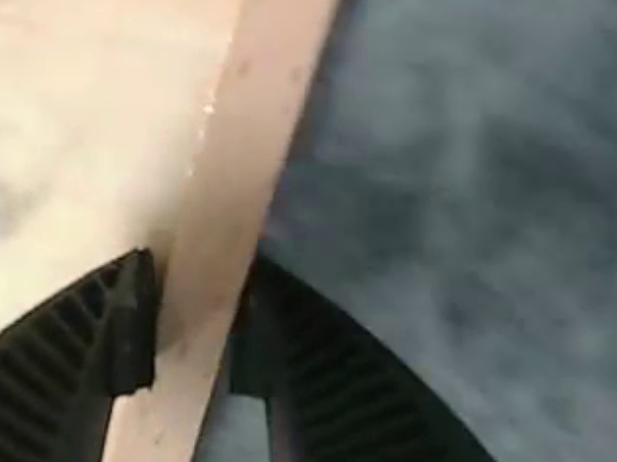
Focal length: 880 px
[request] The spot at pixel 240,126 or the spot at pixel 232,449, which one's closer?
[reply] The spot at pixel 240,126
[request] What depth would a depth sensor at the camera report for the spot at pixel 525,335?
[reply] 14.4 centimetres
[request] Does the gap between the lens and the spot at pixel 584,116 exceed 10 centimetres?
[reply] Yes
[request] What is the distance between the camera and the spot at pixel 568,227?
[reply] 13.6 centimetres
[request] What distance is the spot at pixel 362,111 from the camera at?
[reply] 12.9 centimetres
